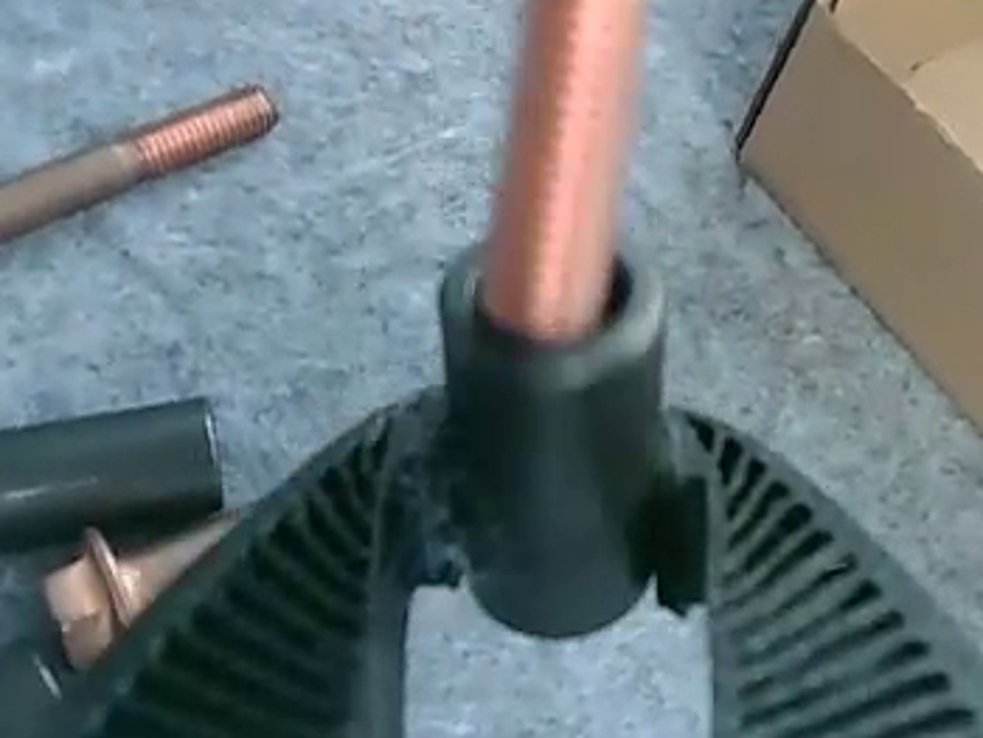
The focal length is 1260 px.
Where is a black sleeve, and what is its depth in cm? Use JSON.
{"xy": [551, 408], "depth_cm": 9.7}
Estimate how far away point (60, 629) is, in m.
0.17
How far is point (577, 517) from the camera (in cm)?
10.4
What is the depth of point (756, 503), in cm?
10.7
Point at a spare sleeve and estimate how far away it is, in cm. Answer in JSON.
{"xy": [91, 472], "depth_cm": 18.1}
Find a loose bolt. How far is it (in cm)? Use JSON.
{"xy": [40, 192], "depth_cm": 20.9}
